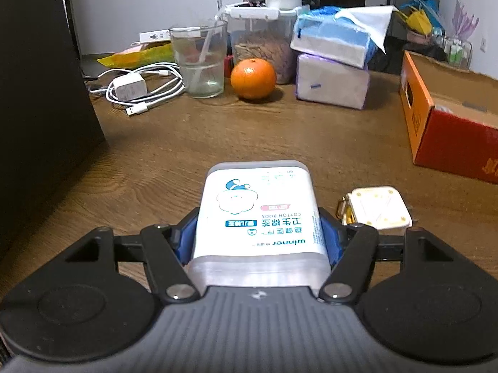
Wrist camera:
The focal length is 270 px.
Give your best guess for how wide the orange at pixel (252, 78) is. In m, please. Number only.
0.063
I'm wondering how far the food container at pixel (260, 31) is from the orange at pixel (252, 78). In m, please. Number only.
0.087
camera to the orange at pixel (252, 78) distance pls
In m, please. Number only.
0.353
